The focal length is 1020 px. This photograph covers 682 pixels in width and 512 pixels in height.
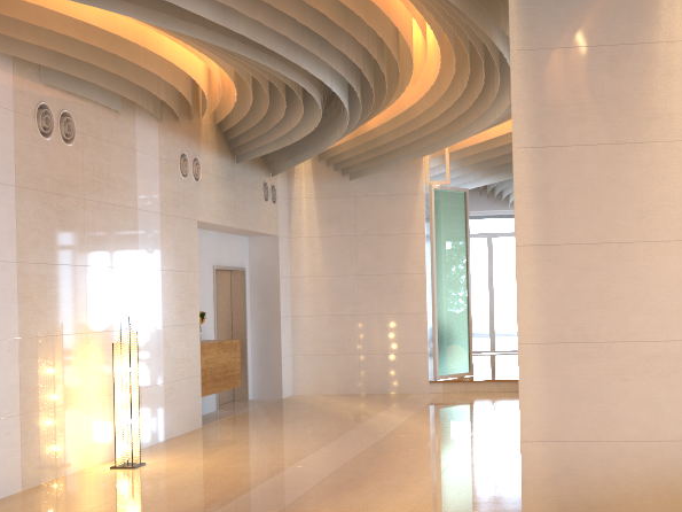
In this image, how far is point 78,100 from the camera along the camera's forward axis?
10213 millimetres

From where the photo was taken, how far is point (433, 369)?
1647cm

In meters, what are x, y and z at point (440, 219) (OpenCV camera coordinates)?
(1.65, -0.60, 16.74)

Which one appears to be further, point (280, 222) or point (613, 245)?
point (280, 222)

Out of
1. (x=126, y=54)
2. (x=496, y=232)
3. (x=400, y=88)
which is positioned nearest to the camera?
(x=126, y=54)

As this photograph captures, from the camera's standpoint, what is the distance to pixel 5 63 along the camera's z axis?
8988 millimetres

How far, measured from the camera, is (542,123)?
6412 millimetres

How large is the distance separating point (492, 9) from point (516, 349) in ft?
55.0

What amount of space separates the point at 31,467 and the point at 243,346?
728 cm

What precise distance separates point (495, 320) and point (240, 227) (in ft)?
34.0

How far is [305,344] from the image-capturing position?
16926 mm

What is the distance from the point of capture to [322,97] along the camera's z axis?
1039 centimetres

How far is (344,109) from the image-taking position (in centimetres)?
1143

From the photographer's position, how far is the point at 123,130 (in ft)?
36.6

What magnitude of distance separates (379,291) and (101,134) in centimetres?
698

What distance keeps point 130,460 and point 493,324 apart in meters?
14.3

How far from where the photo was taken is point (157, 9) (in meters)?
7.26

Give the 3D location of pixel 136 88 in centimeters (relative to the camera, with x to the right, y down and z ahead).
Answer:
(-212, -174, 1099)

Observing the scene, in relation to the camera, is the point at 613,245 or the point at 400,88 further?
the point at 400,88

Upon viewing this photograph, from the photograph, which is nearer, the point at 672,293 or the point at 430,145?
the point at 672,293

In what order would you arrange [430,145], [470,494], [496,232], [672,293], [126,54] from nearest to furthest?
[672,293] → [470,494] → [126,54] → [430,145] → [496,232]

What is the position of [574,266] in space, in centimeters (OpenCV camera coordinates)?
(148, 7, 633)

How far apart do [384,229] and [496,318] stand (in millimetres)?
7674
